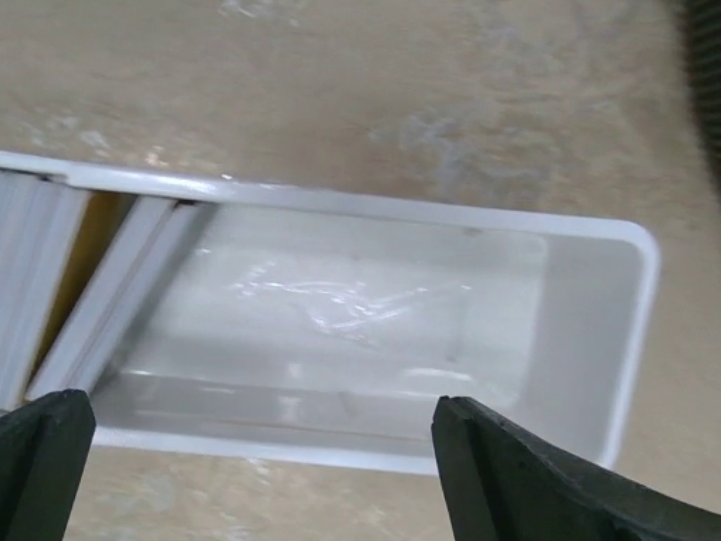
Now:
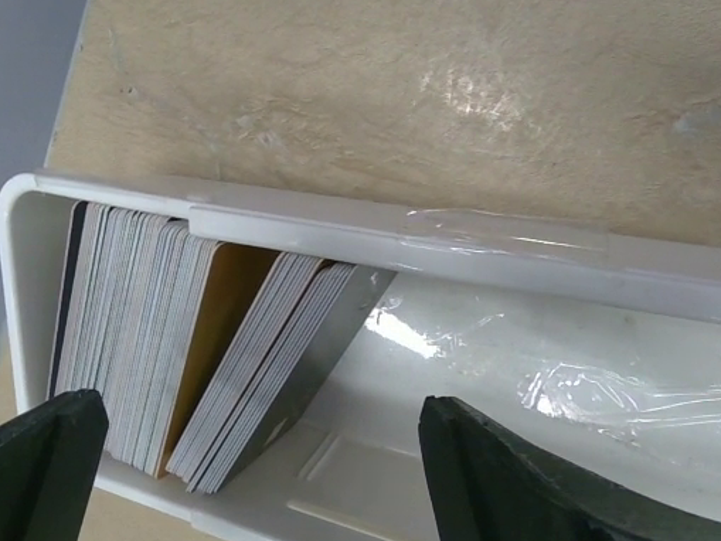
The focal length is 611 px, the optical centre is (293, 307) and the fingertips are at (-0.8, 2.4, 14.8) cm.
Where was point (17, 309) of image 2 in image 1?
out of view
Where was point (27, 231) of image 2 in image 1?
out of view
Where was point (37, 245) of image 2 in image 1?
out of view
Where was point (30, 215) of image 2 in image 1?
out of view
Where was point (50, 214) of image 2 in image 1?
out of view
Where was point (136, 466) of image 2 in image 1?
out of view
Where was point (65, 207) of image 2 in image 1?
out of view
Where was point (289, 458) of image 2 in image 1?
[120, 393]
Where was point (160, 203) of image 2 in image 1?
[40, 162]
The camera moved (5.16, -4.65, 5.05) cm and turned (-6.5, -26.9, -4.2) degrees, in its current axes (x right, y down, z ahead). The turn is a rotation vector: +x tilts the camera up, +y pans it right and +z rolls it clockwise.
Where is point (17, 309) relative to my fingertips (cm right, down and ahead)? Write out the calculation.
In image 1: out of view, so can't triangulate
Depth by eye ≈ 18.8 cm
Right of the camera = (x − centre x) × depth / focal length = (17 − 293) × 18.8 / 611 = -8.5 cm
Down from the camera = (y − centre y) × depth / focal length = (309 − 307) × 18.8 / 611 = 0.1 cm
Offset = (right, down, depth) − fingertips = (-8.5, 0.1, 18.8) − (-0.8, 2.4, 14.8) = (-7.7, -2.3, 4.0) cm
Is that point where the fingertips would close? no
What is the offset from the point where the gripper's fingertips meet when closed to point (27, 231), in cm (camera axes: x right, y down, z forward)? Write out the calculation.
In image 1: out of view, so can't triangulate
Depth by eye ≈ 18.0 cm
Right of the camera = (x − centre x) × depth / focal length = (27 − 293) × 18.0 / 611 = -7.8 cm
Down from the camera = (y − centre y) × depth / focal length = (231 − 307) × 18.0 / 611 = -2.2 cm
Offset = (right, down, depth) − fingertips = (-7.8, -2.2, 18.0) − (-0.8, 2.4, 14.8) = (-7.0, -4.6, 3.2) cm
Is that point where the fingertips would close? no
